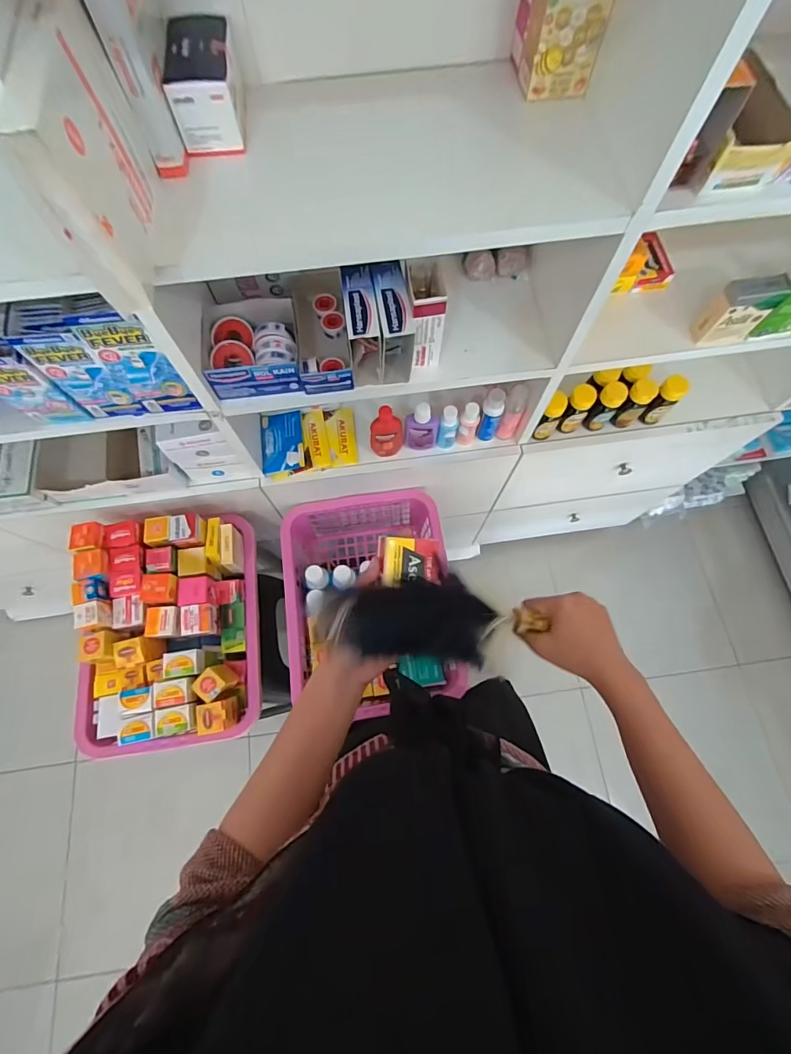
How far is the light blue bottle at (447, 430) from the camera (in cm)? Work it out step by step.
Edges: (452, 405), (444, 449)
Physical span ≈ 8.0 cm
Span in the image = √((452 − 444)² + (449 − 405)²) = 45 px
Focal length ≈ 440 px
Depth = focal length × physical span / span in the image = 440 × 8.0 / 45 = 78.2 cm
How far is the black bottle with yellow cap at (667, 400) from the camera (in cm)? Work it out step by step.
Edges: (684, 376), (644, 425)
Physical span ≈ 11.2 cm
Span in the image = √((684 − 644)² + (425 − 376)²) = 63 px
Depth = focal length × physical span / span in the image = 440 × 11.2 / 63 = 78.2 cm
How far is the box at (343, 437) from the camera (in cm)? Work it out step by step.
Edges: (338, 408), (346, 466)
Physical span ≈ 10.8 cm
Span in the image = √((346 − 338)² + (466 − 408)²) = 59 px
Depth = focal length × physical span / span in the image = 440 × 10.8 / 59 = 80.5 cm
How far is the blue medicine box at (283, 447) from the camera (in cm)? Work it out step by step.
Edges: (283, 413), (283, 474)
Physical span ≈ 11.3 cm
Span in the image = 474 − 413 = 61 px
Depth = focal length × physical span / span in the image = 440 × 11.3 / 61 = 81.5 cm
